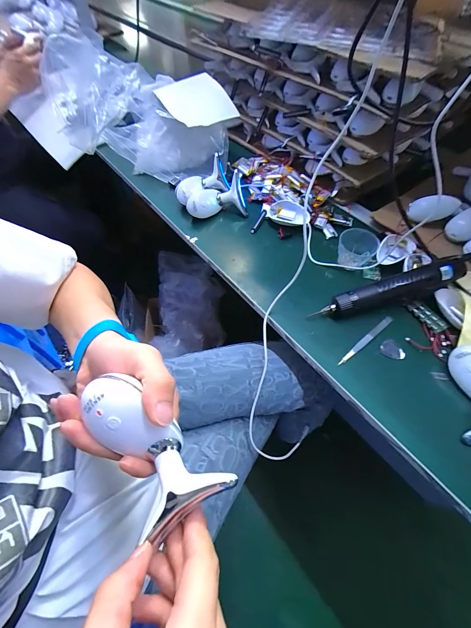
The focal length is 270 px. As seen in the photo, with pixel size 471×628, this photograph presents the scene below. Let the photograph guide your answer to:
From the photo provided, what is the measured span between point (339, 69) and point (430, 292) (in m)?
0.404

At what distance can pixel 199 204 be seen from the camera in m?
0.531

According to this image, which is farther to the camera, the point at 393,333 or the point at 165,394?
the point at 393,333

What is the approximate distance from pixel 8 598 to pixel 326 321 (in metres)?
0.468

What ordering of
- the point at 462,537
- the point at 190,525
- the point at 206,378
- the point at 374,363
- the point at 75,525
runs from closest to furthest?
the point at 190,525 → the point at 75,525 → the point at 374,363 → the point at 206,378 → the point at 462,537

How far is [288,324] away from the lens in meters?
0.435

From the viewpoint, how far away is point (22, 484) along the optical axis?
10.36 inches

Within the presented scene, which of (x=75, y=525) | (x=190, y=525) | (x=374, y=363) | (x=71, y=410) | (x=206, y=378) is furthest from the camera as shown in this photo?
(x=206, y=378)

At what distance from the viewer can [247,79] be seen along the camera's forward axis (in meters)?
0.620

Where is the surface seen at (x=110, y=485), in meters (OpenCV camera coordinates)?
(-0.152, 0.208, 0.331)

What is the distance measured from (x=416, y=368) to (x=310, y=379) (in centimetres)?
14.9

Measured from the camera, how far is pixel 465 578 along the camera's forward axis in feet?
2.747

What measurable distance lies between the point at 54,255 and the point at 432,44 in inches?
26.96

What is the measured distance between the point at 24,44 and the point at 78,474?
1.099 m

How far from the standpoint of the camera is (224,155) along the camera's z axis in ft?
2.032

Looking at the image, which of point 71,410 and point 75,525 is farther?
point 75,525

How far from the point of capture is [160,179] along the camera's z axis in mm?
608

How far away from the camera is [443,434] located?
1.165 ft

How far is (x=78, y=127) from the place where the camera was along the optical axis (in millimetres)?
636

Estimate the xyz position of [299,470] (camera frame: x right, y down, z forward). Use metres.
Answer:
(0.256, 0.624, 1.083)

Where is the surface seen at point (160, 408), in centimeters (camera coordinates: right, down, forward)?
(-5.2, 6.5, 18.9)

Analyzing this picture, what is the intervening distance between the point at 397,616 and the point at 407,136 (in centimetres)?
127.3
